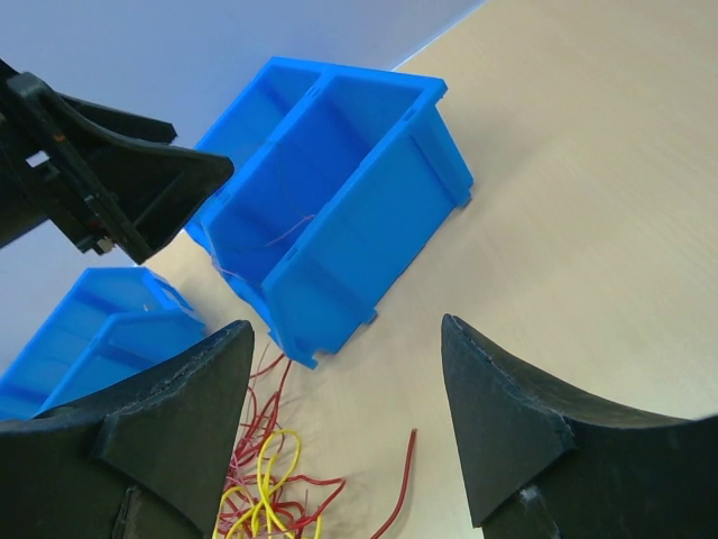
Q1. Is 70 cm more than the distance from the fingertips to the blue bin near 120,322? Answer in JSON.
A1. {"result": true}

